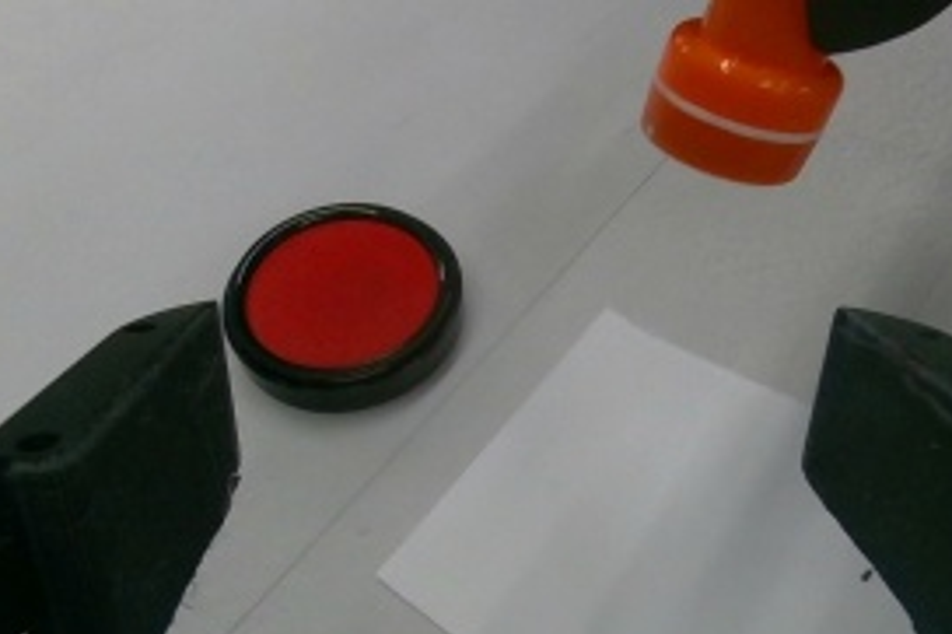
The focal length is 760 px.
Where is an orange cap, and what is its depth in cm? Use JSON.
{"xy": [747, 85], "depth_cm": 10.2}
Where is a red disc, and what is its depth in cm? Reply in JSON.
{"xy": [344, 281], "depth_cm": 22.1}
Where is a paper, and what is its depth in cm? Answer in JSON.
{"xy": [635, 562], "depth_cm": 18.5}
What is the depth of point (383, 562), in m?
0.188
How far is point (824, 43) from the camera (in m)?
0.099
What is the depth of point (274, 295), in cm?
21.8
